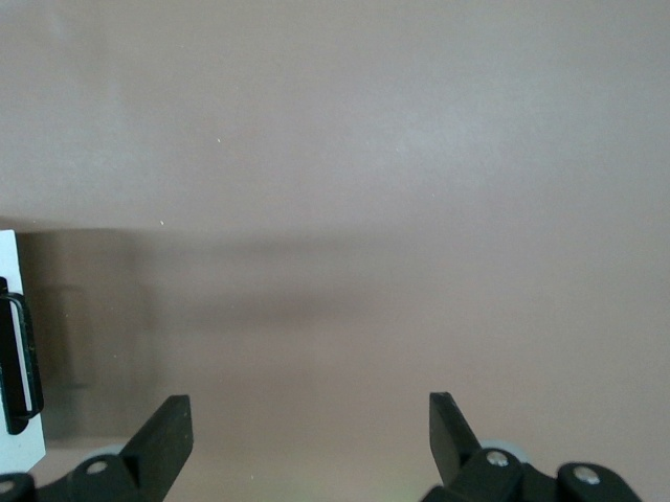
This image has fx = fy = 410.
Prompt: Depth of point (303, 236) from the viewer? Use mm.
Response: 591 millimeters

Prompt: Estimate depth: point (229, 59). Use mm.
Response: 557 millimeters

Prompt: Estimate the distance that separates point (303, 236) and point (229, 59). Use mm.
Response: 266 millimeters

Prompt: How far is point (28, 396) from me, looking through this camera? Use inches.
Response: 20.1 inches

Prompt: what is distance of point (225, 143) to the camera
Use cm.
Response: 57.8 centimeters

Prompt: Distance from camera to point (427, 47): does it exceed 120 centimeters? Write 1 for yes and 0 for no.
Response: 0

